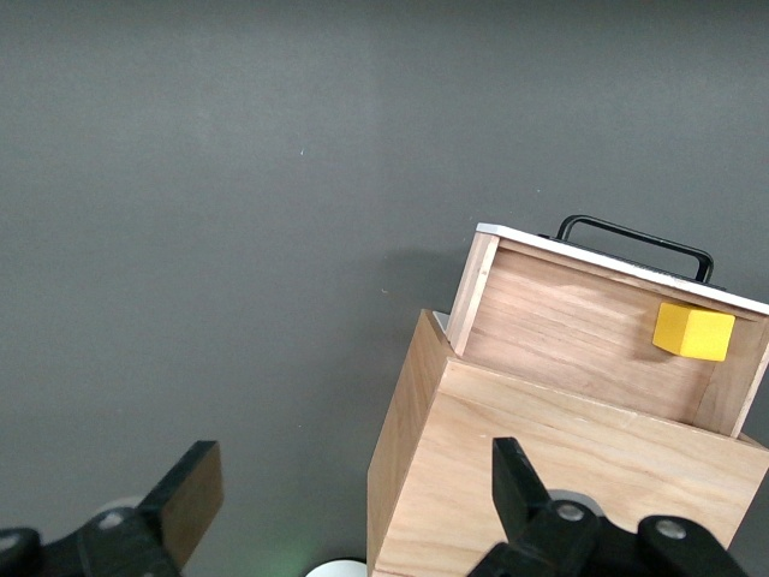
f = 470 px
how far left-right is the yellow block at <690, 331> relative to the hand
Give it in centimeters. For the yellow block at <690, 331>: 31.4 centimeters right.
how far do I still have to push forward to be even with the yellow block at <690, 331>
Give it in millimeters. Something like 302 millimeters.
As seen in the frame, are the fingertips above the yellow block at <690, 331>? No.
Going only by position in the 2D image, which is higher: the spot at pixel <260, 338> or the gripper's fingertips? The spot at pixel <260, 338> is higher in the 2D image.
